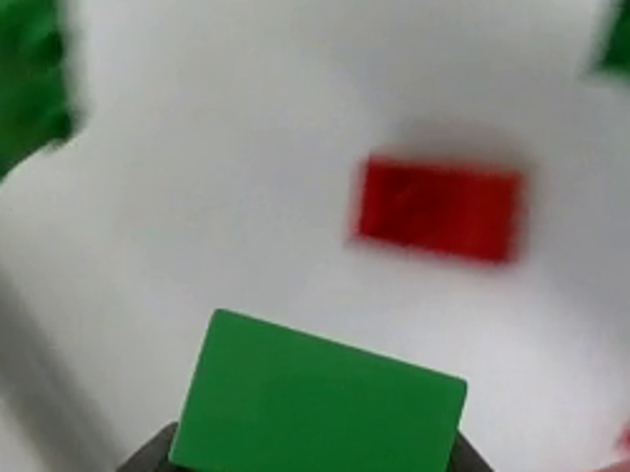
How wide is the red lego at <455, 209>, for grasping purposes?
Approximately 3 centimetres.
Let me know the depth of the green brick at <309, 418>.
Approximately 12 centimetres.
